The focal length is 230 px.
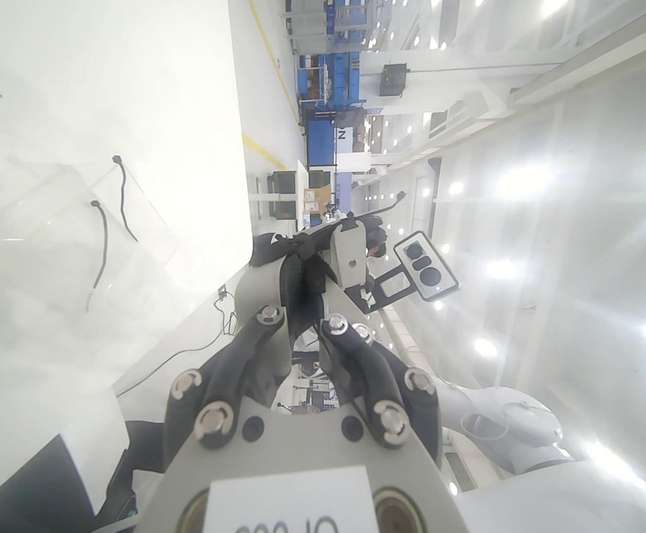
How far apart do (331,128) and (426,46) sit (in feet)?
7.06

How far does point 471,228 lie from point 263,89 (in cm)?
450.1

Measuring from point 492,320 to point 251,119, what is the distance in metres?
5.02

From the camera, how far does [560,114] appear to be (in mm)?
3857

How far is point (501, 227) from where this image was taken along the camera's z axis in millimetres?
4394

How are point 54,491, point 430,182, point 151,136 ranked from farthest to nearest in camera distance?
point 430,182 → point 54,491 → point 151,136

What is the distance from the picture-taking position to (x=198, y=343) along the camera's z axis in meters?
1.49

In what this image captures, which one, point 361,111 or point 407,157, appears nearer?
point 361,111

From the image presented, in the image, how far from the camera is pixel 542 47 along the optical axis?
3935 mm

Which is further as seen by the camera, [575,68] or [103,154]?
[575,68]

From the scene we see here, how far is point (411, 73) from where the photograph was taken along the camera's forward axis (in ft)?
14.37

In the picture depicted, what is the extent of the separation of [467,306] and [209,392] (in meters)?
5.67

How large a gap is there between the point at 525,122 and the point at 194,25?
5787mm

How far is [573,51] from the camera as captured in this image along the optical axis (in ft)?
12.30

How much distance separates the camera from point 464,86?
174.17 inches

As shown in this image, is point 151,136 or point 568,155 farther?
point 568,155

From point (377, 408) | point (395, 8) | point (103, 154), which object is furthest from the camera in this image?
point (395, 8)

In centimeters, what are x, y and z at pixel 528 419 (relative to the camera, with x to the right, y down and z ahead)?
(36.3, 27.3, 43.9)

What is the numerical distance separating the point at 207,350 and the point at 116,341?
161.1 centimetres

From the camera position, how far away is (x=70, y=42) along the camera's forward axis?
167 millimetres

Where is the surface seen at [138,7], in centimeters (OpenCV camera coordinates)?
(-19.6, -27.2, 22.8)

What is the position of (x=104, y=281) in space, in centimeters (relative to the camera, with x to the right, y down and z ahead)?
(-20.0, 1.3, 19.8)

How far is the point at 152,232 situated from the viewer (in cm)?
25.5
